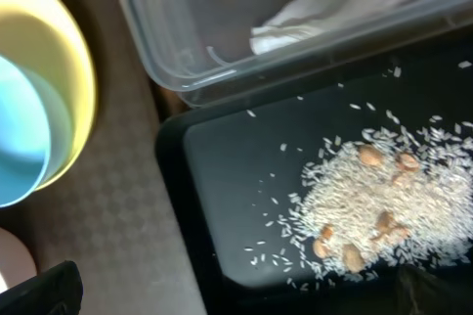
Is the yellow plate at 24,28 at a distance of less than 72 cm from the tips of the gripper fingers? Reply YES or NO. YES
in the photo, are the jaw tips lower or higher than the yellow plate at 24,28 lower
